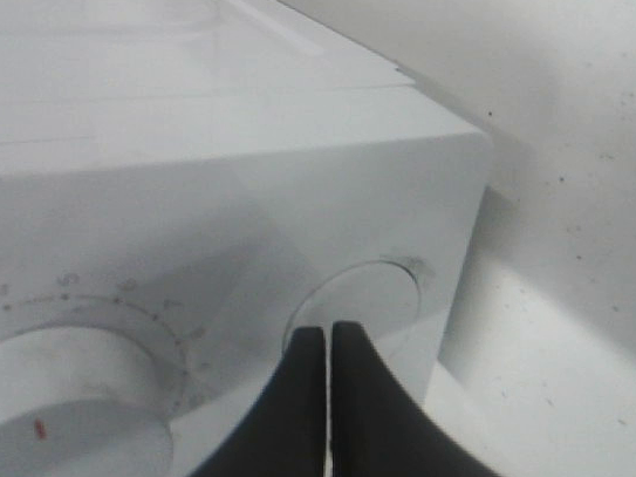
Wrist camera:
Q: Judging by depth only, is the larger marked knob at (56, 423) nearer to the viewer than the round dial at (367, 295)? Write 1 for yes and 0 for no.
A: 1
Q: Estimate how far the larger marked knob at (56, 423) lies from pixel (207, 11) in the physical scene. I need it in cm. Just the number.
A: 14.3
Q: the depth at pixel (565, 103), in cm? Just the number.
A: 12.6
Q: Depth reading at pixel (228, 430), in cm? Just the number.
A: 12.9
